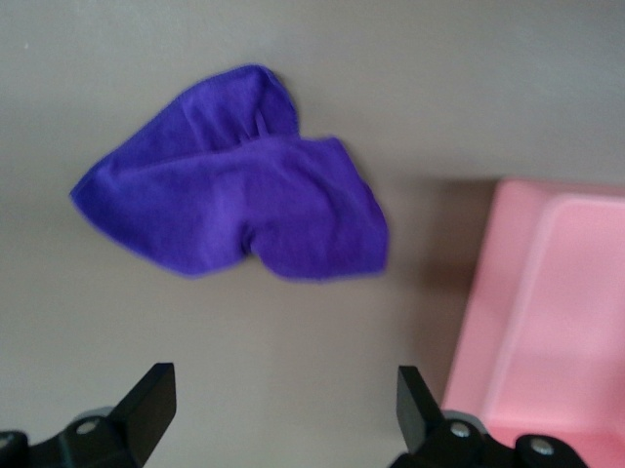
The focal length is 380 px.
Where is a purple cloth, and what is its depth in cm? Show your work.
Position in the image: (218, 182)
Edge pixels: (159, 114), (293, 278)
Size in the image = √((293 - 159)² + (278 - 114)²) = 212 px
Physical size ≈ 20.0 cm
Distance = focal length · physical size / size in the image = 380 · 20.0 / 212 = 35.8 cm
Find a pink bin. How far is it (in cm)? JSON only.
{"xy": [539, 363], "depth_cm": 42.4}
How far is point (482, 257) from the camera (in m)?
0.38
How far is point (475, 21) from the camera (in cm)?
30.9
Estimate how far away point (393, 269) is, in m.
0.39
